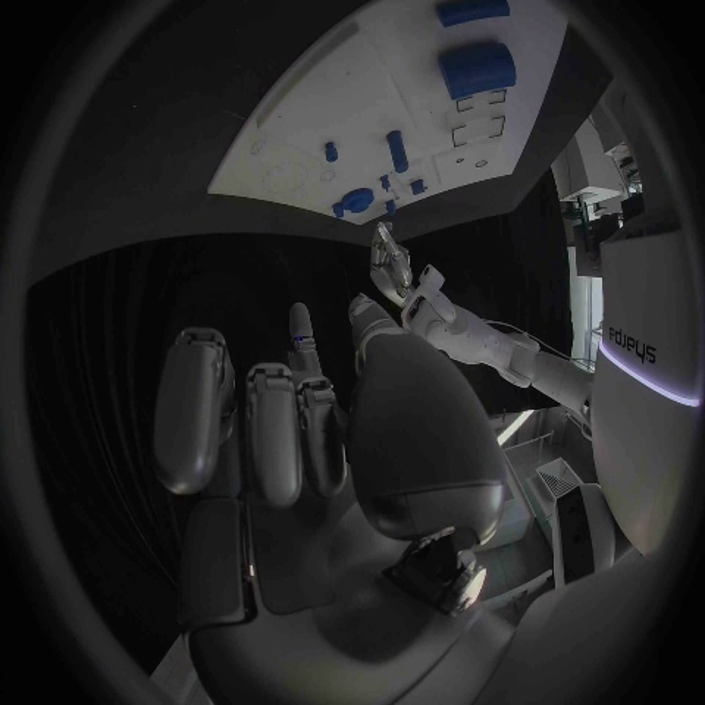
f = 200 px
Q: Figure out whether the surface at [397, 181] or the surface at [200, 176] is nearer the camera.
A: surface at [200, 176]
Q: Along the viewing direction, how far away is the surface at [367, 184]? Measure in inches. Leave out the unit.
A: 12
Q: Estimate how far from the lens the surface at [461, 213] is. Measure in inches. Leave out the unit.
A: 20
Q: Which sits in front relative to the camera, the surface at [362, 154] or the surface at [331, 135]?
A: surface at [331, 135]
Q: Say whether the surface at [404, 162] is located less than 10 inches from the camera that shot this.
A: yes
